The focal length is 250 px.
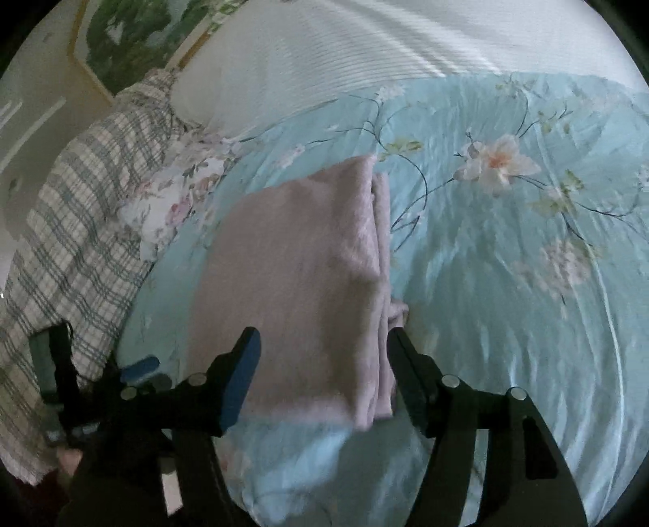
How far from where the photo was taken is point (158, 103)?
589mm

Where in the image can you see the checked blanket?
(73, 227)

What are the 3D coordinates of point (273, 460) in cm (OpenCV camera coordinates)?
(-4.3, 16.3, 16.3)

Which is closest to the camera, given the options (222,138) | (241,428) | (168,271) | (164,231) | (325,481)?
(325,481)

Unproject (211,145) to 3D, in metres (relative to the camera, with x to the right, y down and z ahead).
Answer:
(-0.357, -0.392, 0.678)

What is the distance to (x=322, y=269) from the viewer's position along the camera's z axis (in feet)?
0.683

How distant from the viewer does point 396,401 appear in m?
0.151

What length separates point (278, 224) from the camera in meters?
0.281

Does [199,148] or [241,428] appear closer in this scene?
[241,428]

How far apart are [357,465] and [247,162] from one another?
63.2cm

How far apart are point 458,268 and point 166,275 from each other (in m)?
0.565

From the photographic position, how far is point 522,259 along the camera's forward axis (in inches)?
5.85

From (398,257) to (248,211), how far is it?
21.6 centimetres

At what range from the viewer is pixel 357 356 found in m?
0.142

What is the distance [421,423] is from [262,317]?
172mm

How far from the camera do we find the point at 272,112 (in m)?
0.557

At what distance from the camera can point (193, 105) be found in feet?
1.914

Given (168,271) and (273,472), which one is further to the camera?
(168,271)
